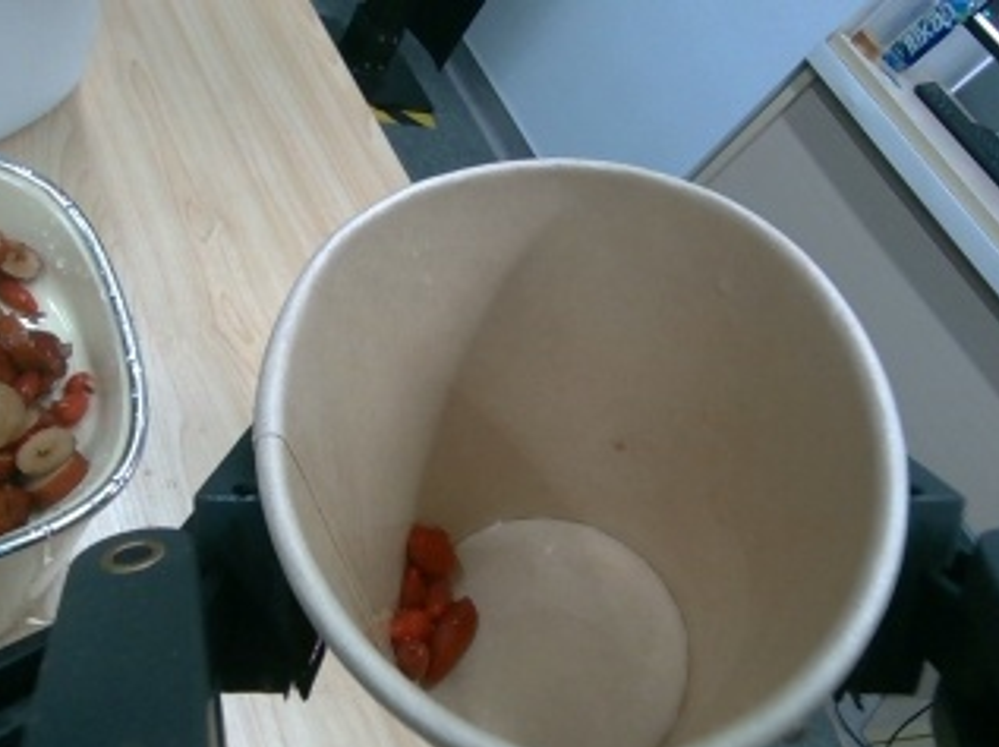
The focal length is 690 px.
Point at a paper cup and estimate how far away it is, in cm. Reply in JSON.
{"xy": [575, 379], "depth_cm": 12.8}
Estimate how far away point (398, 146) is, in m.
1.603
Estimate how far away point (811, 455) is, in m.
0.084
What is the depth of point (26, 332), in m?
0.197
